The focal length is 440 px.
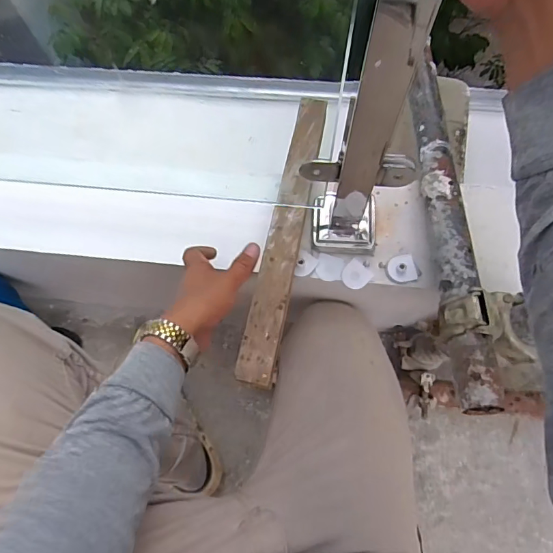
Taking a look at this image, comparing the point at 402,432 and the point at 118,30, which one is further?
the point at 118,30

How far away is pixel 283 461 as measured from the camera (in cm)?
49.7

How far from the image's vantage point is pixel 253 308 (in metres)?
0.521

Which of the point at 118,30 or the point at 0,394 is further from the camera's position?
the point at 118,30

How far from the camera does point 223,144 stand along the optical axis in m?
1.087

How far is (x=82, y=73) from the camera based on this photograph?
3.884 ft

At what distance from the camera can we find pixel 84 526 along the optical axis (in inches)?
11.78

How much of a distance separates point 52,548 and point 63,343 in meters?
0.214

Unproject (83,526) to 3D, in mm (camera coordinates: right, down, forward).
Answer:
(-131, 170, 298)

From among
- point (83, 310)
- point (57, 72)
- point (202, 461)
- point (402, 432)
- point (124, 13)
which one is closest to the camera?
point (402, 432)

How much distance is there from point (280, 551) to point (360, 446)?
0.157 meters

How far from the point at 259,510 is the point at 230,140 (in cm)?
87.3

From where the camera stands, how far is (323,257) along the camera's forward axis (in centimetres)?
59.7

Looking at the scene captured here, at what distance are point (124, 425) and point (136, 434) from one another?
1.2cm

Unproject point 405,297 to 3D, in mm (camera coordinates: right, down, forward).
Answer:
(231, 37, 784)

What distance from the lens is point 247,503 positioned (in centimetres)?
44.7

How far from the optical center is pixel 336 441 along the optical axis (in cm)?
51.3

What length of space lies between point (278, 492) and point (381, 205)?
38.9 centimetres

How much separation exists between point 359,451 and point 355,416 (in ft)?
0.131

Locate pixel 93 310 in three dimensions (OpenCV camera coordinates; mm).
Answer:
(-365, 67, 875)

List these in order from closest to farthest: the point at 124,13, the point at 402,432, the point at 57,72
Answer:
the point at 402,432 < the point at 57,72 < the point at 124,13

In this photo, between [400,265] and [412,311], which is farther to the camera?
[412,311]

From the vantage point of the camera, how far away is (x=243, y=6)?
2.297 metres
